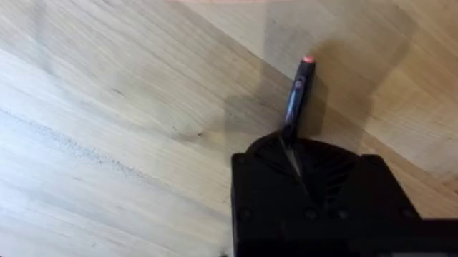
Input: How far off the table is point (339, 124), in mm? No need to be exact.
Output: 0 mm
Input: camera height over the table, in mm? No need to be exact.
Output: 172 mm
